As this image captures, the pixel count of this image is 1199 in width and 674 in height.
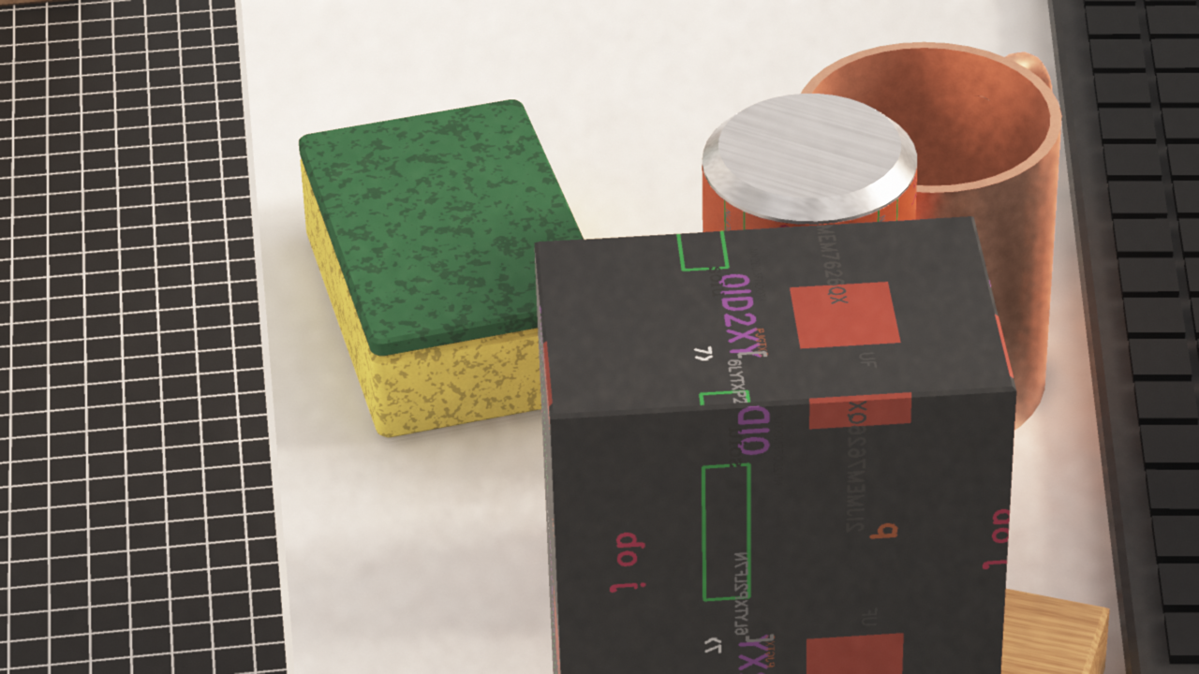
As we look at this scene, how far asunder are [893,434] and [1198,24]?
409 mm

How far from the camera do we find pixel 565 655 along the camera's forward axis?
839mm

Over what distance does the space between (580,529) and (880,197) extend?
142 mm

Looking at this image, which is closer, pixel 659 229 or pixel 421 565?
pixel 421 565

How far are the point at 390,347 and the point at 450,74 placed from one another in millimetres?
186

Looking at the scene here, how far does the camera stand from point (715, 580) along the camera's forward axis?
0.83 meters

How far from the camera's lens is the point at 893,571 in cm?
83.0

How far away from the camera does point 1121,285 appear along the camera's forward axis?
1.07m

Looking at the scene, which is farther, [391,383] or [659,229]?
[659,229]

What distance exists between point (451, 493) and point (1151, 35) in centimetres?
29.0

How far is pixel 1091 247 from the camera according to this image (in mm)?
1091

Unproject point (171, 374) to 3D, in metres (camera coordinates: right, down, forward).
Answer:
(-0.248, 0.022, 2.183)

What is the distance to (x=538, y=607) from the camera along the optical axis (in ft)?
3.26

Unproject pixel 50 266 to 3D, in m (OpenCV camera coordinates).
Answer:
(-0.331, -0.043, 2.270)

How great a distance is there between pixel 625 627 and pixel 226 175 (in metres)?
1.53

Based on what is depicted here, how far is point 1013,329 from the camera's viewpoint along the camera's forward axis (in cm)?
102.3

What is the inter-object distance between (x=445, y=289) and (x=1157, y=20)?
0.883ft

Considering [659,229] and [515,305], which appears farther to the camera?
[659,229]

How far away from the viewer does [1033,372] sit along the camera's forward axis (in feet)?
3.42

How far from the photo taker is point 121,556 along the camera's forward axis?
2058mm

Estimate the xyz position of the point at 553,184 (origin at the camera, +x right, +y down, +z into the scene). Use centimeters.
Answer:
(-1.3, -4.4, 108.5)
